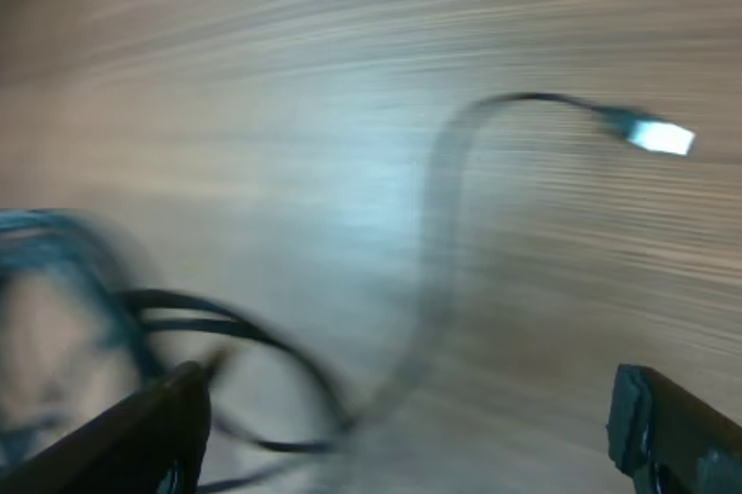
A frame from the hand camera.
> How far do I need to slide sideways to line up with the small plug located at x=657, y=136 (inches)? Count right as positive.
+4.4
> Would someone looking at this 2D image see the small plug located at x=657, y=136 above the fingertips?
Yes
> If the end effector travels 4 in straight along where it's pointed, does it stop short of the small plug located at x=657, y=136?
Yes
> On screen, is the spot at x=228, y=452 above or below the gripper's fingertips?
Below
